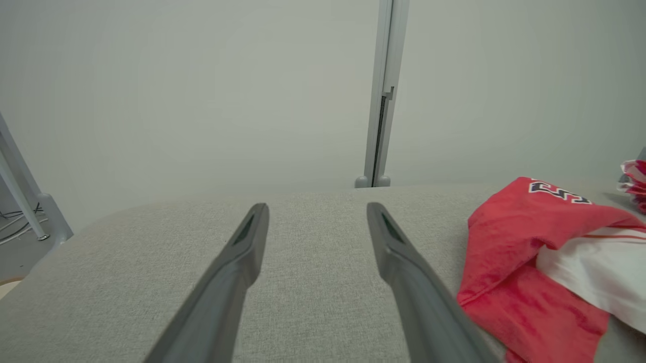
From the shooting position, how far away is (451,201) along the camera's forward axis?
0.398 m

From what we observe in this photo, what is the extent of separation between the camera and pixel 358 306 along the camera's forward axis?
224 mm

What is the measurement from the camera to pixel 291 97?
0.657 meters

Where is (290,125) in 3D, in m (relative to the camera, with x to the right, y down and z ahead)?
(-0.092, -0.188, 0.691)

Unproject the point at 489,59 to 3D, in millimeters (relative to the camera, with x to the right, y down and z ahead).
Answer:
(446, -359, 650)

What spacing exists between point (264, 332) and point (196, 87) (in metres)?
0.629

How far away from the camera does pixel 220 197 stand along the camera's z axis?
436 millimetres

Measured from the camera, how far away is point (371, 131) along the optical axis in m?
0.725

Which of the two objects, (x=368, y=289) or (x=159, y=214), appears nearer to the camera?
(x=368, y=289)

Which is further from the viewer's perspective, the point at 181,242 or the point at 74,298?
the point at 181,242

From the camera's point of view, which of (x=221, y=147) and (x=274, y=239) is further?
(x=221, y=147)

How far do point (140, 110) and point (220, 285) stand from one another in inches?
29.91

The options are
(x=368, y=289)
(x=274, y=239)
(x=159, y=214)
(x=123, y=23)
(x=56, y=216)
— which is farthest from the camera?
(x=56, y=216)

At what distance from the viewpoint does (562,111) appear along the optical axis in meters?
0.738

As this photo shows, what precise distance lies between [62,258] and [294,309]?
0.324 metres

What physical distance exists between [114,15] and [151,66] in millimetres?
121

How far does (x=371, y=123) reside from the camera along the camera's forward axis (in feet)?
2.344

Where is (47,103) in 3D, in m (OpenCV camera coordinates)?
(-0.704, -0.228, 0.592)

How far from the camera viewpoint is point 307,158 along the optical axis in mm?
745

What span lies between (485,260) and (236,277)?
222 mm

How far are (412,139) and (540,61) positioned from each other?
0.402 metres

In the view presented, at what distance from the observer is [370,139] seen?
738 millimetres

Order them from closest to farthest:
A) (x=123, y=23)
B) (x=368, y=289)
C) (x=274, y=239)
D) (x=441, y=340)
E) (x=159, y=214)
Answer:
(x=441, y=340)
(x=368, y=289)
(x=274, y=239)
(x=159, y=214)
(x=123, y=23)
